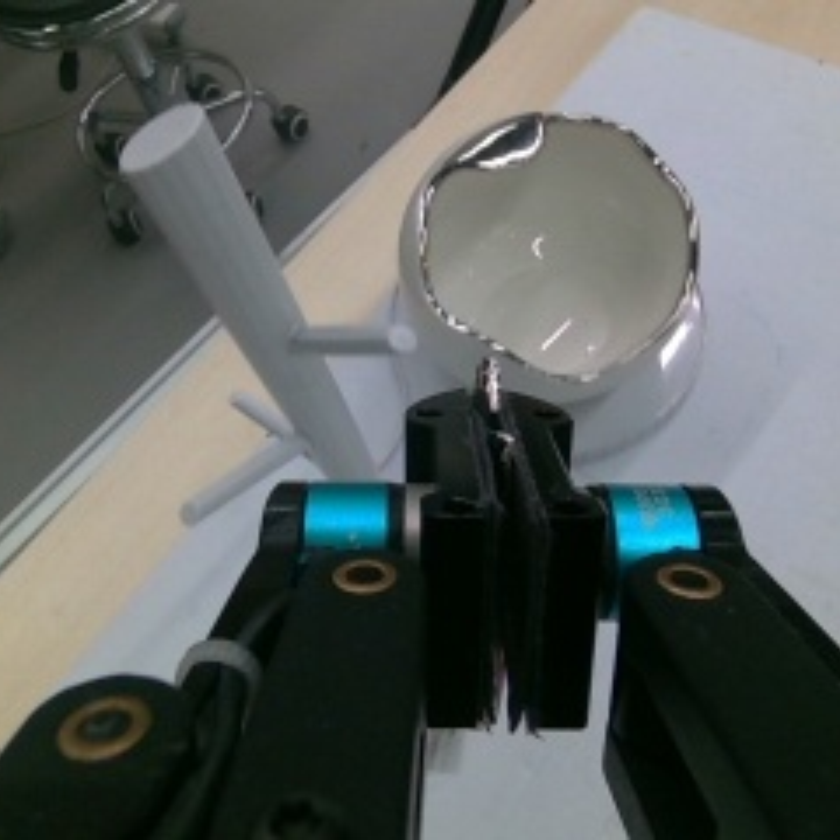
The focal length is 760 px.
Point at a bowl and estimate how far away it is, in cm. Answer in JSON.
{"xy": [551, 218], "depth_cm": 38.0}
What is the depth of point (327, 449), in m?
0.259
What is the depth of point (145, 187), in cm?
15.0
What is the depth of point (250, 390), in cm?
43.8
